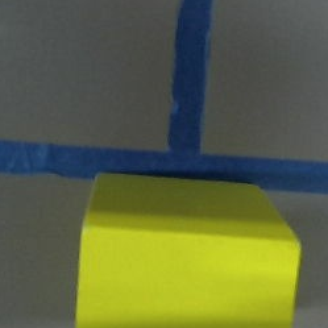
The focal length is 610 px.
Please report how much more distance separates the camera from the spot at column 129, row 179 than from the block at column 182, row 306. Tell me briefly. -> My estimate is 3.9 cm.
What distance is the spot at column 217, row 87 from the camera at? Tell me briefly. -> It's about 18.2 cm away.
How much is the distance from the blue tape crossing at column 190, row 158 to the block at column 182, row 306? Tell me briefly. -> About 5.7 cm, straight-line.
Compute the depth of the blue tape crossing at column 190, row 158 in camera coordinates. Tell me briefly. -> I'd estimate 18.7 cm.
Which lies at a shorter distance from the camera: the spot at column 208, row 216 or the spot at column 65, row 5? Tell me briefly. -> The spot at column 208, row 216 is closer.
